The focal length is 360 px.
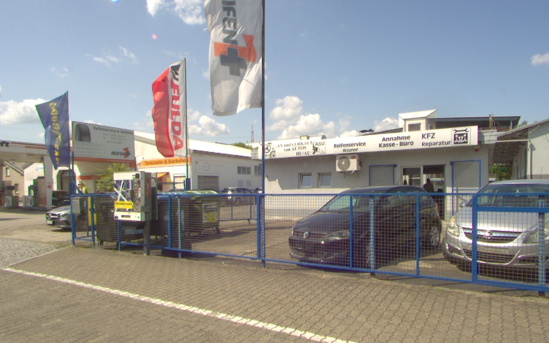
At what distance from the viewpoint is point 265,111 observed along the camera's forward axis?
6360mm

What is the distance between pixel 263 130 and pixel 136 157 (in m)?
6.35

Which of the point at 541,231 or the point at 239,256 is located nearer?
the point at 541,231

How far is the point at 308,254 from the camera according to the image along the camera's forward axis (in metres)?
6.28

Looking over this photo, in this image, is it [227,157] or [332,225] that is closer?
[332,225]

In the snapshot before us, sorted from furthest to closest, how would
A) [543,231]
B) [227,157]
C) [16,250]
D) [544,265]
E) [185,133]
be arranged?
[227,157], [185,133], [16,250], [544,265], [543,231]

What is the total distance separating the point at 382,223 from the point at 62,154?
55.3 ft

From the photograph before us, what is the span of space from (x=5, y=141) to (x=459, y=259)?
29.9m

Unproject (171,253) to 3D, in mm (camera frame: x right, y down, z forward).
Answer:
(-2244, 1727, 7699)

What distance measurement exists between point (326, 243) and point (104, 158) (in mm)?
7436

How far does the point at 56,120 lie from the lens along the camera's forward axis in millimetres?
17124

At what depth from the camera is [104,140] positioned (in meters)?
10.3

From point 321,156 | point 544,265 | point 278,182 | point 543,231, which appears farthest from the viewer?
point 278,182

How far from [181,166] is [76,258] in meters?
23.7

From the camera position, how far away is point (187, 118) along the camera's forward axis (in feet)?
43.6

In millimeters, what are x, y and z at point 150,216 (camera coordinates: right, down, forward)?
(-2684, 946, 7681)

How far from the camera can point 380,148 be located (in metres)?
13.8

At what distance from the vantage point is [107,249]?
8467 millimetres

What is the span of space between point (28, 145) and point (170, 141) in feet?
67.5

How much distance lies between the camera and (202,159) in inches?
1229

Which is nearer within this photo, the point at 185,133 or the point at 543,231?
the point at 543,231

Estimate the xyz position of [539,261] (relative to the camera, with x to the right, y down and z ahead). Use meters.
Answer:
(3.12, 1.02, 4.11)

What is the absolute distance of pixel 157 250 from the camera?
896 centimetres
